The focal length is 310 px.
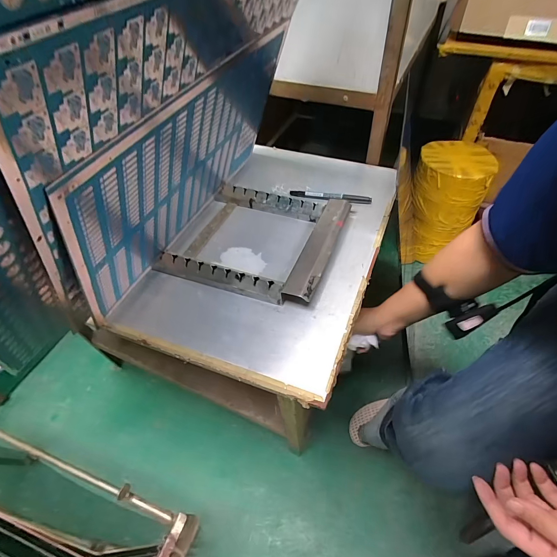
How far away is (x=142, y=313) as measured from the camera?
399mm

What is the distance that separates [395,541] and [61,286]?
0.750m

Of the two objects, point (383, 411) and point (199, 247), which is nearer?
point (199, 247)

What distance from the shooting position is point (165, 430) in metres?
0.752

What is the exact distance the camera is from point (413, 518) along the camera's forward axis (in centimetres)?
58.6

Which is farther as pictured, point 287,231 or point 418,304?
point 287,231

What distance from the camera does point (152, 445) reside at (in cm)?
73.6

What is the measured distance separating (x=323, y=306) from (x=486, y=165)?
31.85 inches

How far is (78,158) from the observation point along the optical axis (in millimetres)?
198

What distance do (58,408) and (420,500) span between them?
3.035 feet

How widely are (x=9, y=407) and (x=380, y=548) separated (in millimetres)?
968

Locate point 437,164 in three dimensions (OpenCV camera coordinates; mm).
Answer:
(468, -325, 876)

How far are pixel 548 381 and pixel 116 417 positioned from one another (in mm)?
908

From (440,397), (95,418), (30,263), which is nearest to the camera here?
(30,263)

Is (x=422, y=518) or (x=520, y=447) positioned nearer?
(x=520, y=447)

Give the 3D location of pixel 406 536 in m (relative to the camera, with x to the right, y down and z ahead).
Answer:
(0.271, 0.545, 0.571)

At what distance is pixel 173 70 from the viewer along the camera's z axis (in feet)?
0.783

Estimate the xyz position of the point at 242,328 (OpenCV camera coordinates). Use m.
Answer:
(-0.041, 0.063, 0.372)

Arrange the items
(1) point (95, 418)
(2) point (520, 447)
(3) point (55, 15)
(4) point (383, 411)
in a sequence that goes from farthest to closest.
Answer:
(1) point (95, 418) > (4) point (383, 411) > (2) point (520, 447) > (3) point (55, 15)

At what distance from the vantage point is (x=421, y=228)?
978 millimetres

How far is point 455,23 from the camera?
0.945 meters

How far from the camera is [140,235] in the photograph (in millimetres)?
346

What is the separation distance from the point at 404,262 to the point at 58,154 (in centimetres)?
107.4
